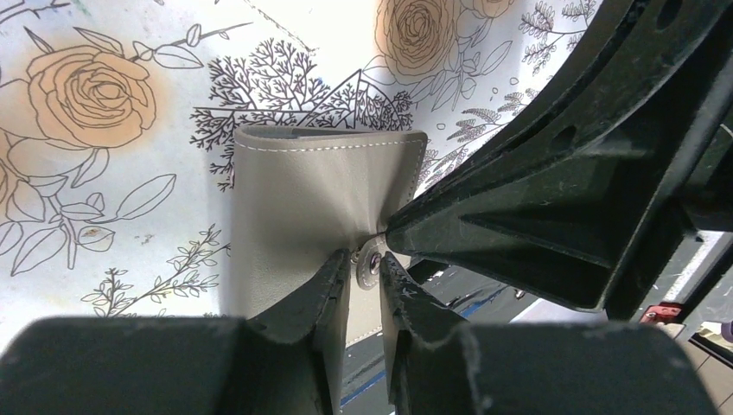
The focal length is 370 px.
Side offset from my fingertips to the grey card holder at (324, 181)? Measure in centimeters.
Answer: left 1.3 cm
How much reach is still needed along the approach axis to get level with the grey card holder? Measure in centimeters.
Answer: 0.7 cm
